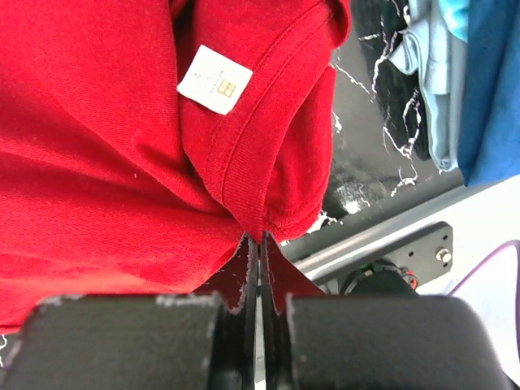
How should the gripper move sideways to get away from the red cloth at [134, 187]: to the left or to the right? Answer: right
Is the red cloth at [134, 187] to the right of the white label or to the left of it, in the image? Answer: left
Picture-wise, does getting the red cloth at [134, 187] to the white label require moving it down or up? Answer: up
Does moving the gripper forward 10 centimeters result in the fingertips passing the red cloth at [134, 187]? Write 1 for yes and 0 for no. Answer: 1
